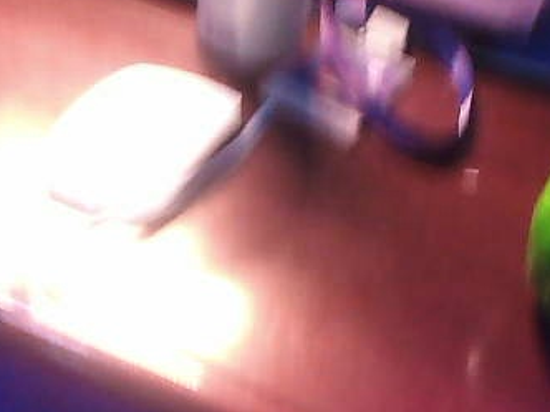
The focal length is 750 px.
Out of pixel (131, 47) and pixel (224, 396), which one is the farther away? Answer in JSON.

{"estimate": "pixel (131, 47)"}

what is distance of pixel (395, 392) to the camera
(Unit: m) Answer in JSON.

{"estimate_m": 0.261}

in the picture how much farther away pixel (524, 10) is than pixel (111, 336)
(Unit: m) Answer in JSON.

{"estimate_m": 0.216}

